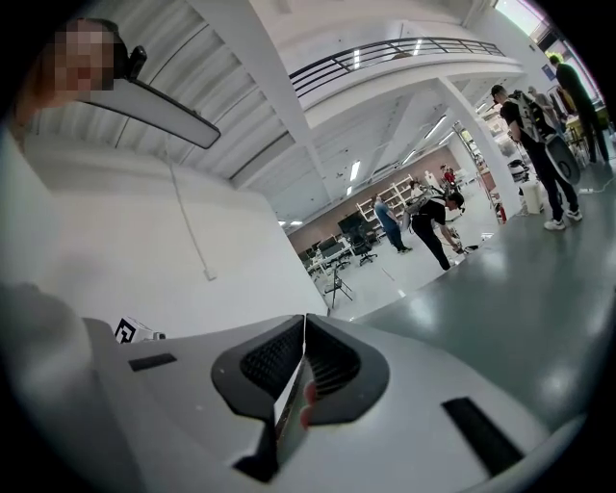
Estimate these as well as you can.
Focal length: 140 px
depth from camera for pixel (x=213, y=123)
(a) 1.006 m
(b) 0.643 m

(a) 1.006 m

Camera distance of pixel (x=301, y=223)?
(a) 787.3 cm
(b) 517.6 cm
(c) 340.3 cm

(b) 517.6 cm

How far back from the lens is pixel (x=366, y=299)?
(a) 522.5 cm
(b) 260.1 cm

(b) 260.1 cm

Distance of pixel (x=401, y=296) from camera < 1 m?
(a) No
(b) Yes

(a) No

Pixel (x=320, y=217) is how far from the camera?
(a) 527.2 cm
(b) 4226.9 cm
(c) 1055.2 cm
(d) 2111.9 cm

(a) 527.2 cm

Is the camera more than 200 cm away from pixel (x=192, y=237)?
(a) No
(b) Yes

(a) No

